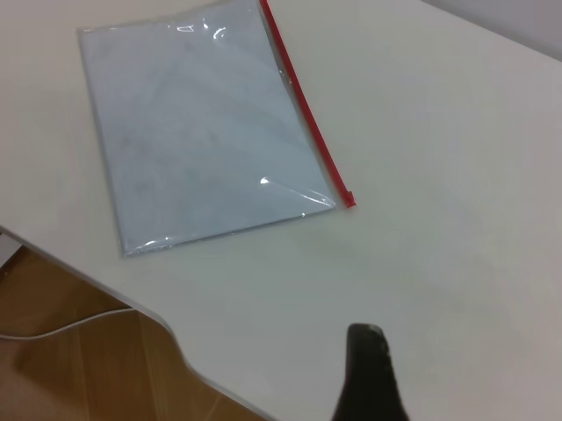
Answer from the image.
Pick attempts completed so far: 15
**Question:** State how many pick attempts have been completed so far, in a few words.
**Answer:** 15 pick attempts

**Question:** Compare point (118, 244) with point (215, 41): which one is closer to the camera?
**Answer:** Point (118, 244)

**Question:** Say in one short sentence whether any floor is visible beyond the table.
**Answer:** Yes, a brown floor is visible at the lower left.

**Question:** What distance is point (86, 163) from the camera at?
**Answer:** ~55.2 centimetres

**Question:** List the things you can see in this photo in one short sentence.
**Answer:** A clear plastic bag with a red strip on a white table, a white cable, a brown wooden floor and a dark gripper part.

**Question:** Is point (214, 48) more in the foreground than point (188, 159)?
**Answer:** Nope

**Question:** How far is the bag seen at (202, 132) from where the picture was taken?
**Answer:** ~58.7 centimetres

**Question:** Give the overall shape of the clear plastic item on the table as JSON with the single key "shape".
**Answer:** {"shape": "rectangular"}

